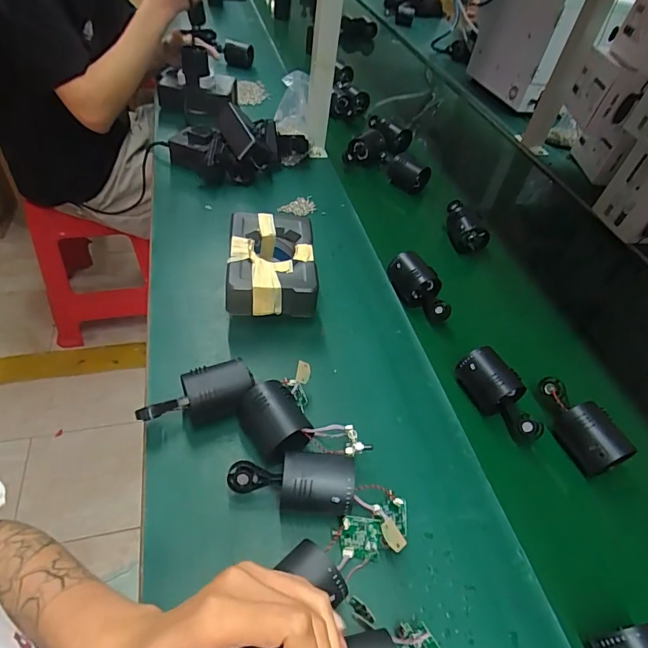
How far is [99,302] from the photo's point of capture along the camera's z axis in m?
1.395

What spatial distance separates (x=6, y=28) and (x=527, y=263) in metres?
1.136

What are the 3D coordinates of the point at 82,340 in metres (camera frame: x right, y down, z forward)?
(-0.811, 0.057, 1.468)

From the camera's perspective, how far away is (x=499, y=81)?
136.4 cm

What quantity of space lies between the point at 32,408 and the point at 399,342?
1184 millimetres

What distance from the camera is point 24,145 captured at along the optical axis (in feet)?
3.297

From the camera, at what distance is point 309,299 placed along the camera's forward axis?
540 mm

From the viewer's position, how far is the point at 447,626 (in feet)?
1.224

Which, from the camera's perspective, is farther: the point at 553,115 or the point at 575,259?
the point at 553,115

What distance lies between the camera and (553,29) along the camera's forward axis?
45.13 inches

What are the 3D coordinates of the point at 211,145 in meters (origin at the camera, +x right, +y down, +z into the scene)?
(-0.204, -0.324, 0.794)

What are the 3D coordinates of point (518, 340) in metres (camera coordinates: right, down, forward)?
(0.464, 0.040, 1.040)

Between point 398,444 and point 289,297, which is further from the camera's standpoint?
point 289,297

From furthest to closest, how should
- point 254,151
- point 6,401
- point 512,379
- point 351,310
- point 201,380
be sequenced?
point 6,401 > point 254,151 > point 351,310 > point 512,379 > point 201,380

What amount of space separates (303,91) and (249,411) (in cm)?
73.0

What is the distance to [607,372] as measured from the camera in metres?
0.968

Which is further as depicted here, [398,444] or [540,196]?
[540,196]

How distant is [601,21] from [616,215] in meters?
0.451

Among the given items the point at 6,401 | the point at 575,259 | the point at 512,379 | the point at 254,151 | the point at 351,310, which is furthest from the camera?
the point at 6,401

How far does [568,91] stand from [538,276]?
0.448 metres

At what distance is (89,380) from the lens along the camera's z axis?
133.5 centimetres

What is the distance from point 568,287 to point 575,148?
0.403 m

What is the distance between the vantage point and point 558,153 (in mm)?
1102
